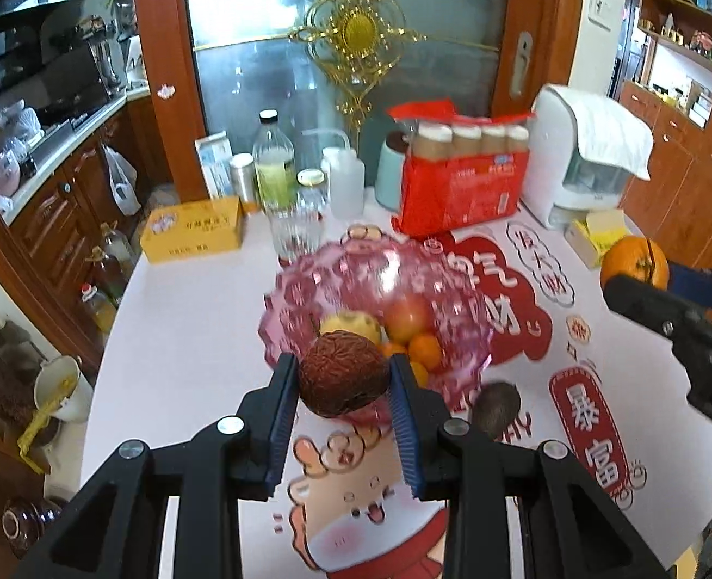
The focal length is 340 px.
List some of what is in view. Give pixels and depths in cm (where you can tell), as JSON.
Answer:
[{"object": "yellow box", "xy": [193, 236], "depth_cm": 51.0}, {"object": "white appliance", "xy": [574, 158], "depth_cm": 48.6}, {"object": "dark avocado", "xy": [497, 402], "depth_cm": 33.6}, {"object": "wrinkled dark red fruit", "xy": [343, 374], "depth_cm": 10.6}, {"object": "yellow fruit", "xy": [351, 325]}, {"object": "pink glass bowl", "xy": [460, 302]}]

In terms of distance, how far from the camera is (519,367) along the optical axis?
420mm

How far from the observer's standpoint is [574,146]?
462mm

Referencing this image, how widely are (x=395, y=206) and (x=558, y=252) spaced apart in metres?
0.346

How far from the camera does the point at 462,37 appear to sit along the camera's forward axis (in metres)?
0.494

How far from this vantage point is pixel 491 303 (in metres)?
0.493

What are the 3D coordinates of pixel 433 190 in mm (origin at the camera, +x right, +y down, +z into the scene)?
(127, -159, 515)

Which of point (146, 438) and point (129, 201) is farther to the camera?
point (129, 201)

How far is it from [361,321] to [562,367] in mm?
311

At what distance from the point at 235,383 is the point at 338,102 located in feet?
1.766

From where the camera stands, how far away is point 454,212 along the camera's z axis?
56.3cm

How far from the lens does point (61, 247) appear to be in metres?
0.965

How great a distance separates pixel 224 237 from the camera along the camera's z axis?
525 millimetres

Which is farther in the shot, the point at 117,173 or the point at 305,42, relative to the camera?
the point at 117,173

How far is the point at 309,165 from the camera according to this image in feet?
2.144

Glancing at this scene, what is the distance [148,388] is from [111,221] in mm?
1462

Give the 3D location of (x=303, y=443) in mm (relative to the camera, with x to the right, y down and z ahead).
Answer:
(-58, 174, 348)

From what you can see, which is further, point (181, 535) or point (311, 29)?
point (311, 29)
